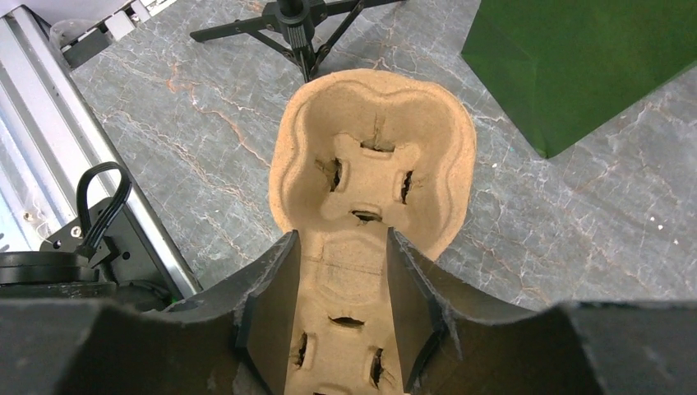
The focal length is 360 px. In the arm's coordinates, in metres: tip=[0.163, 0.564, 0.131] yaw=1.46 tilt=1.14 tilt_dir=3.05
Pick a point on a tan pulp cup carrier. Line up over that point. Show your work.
Tan pulp cup carrier: pixel (373, 164)
Going straight down, the gripper lands at: (348, 250)
Gap right in the image ≈ 0.015 m
Gap up in the image ≈ 0.060 m
Image right, in the arm's axes = (cos(yaw), sin(yaw)) = (cos(1.46), sin(1.46)) = (0.111, 0.994)
Image up, in the arm's axes = (-sin(yaw), cos(yaw)) = (-0.994, 0.111)
Move = gap right × image right + gap up × image up = 0.015 × (0.111, 0.994) + 0.060 × (-0.994, 0.111) = (-0.058, 0.022) m
New position = tip + move = (0.163, 0.564) + (-0.058, 0.022) = (0.105, 0.586) m
Distance to move = √((-0.058)² + 0.022²) = 0.062 m
Lined up to begin with (within 0.02 m)? 0.062 ≥ 0.02, so no
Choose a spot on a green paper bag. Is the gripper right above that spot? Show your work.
Green paper bag: pixel (567, 58)
Going straight down, the gripper lands at: (348, 250)
Gap right in the image ≈ 0.124 m
Gap up in the image ≈ 0.104 m
Image right, in the arm's axes = (cos(yaw), sin(yaw)) = (cos(1.46), sin(1.46)) = (0.111, 0.994)
Image up, in the arm's axes = (-sin(yaw), cos(yaw)) = (-0.994, 0.111)
Move = gap right × image right + gap up × image up = 0.124 × (0.111, 0.994) + 0.104 × (-0.994, 0.111) = (-0.090, 0.135) m
New position = tip + move = (0.163, 0.564) + (-0.090, 0.135) = (0.073, 0.699) m
Distance to move = √((-0.090)² + 0.135²) = 0.162 m
Lined up (within 0.02 m)? 0.162 ≥ 0.02, so no
